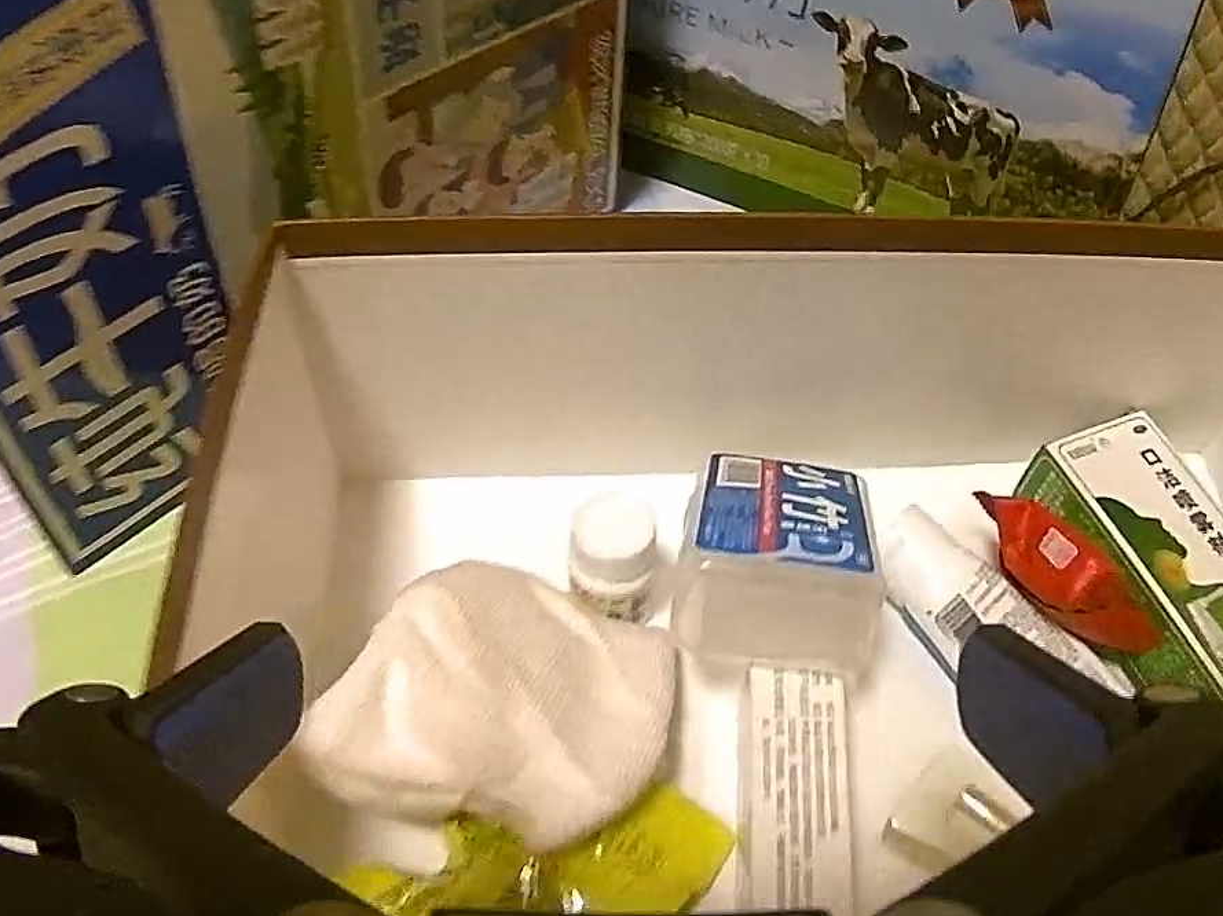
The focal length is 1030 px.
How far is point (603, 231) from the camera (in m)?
0.278
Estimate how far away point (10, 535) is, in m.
0.329
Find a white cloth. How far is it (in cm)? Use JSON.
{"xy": [491, 700], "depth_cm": 24.7}
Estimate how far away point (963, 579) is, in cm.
30.7
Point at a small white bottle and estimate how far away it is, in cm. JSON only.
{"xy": [614, 532], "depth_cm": 29.2}
